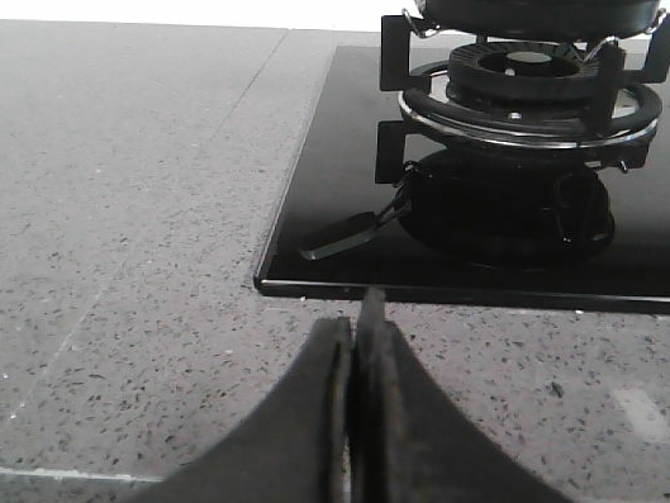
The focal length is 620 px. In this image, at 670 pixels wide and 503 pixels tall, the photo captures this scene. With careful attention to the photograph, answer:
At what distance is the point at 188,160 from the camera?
14.45 inches

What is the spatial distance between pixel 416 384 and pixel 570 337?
0.489ft

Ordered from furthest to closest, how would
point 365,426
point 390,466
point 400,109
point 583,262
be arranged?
point 400,109 → point 583,262 → point 365,426 → point 390,466

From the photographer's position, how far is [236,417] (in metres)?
0.193

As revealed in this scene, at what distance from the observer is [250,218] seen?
30.4 cm

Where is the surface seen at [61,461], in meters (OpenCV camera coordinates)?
(-0.076, 0.058, 0.181)

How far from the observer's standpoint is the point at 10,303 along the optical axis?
9.66 inches

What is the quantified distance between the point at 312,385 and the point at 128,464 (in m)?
0.108

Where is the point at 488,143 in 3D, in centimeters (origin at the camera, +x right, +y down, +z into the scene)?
(9.3, -6.6, 37.2)

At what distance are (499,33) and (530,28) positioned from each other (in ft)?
0.056

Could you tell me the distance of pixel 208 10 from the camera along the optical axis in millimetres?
688

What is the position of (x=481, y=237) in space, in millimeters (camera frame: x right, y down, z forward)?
(66, -6, 278)

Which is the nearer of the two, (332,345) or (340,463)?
(340,463)

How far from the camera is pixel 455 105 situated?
1.340 ft

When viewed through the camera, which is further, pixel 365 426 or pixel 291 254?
pixel 291 254

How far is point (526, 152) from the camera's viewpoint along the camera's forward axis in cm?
36.2

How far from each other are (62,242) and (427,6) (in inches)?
9.70

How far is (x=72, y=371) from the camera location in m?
0.212

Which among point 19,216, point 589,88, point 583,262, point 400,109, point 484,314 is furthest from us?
point 400,109

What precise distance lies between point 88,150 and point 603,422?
0.319 metres

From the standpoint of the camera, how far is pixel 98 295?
0.249 metres

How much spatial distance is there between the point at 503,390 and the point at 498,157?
189 millimetres

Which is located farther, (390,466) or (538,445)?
(538,445)
